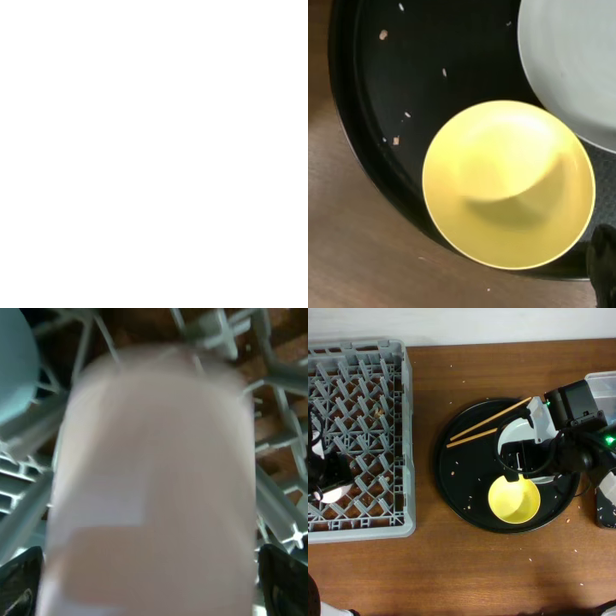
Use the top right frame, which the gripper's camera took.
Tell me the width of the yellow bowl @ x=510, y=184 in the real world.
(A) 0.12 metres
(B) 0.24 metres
A
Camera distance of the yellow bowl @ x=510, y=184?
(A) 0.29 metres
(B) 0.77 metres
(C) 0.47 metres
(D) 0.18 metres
A
